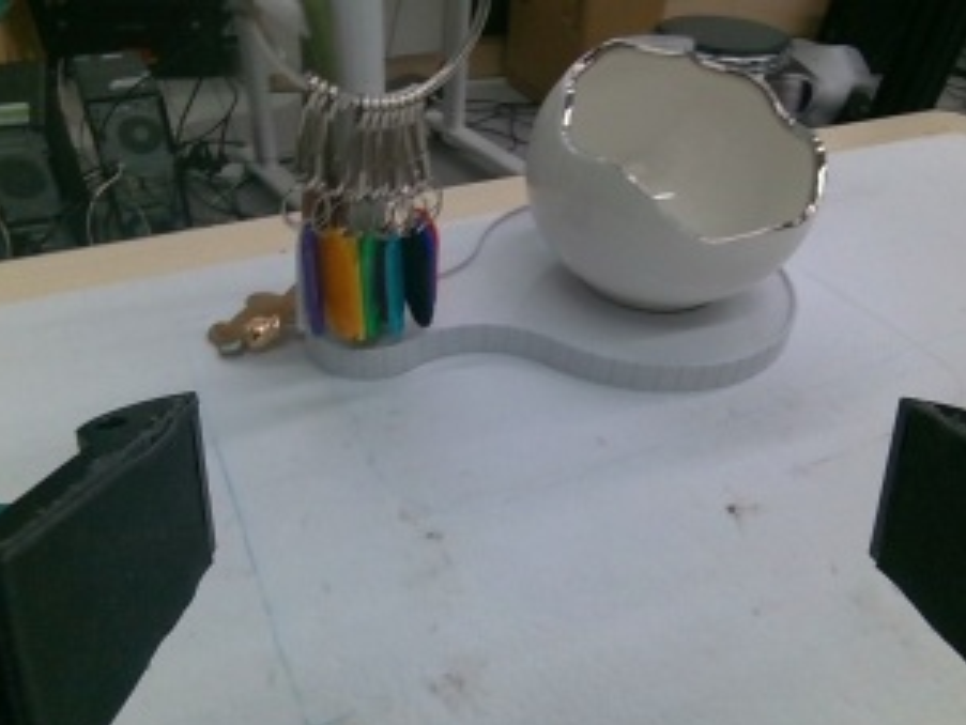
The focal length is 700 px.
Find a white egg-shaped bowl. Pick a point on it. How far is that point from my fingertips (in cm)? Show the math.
Where the fingertips would meet: pixel (531, 431), depth ~ 11.4 cm
White egg-shaped bowl: pixel (678, 168), depth ~ 37.0 cm
Forward = object depth - fingertip depth = 37.0 - 11.4 = 25.6 cm
Right of the fingertips ~ 10.0 cm
Down from the fingertips ~ -12.3 cm
Distance = sqrt(forward**2 + right**2 + down**2) = sqrt(25.6**2 + 10.0**2 + (-12.3)**2) = 30.1 cm
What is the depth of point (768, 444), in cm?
29.4
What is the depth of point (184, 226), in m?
1.615
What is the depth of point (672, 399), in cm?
31.3
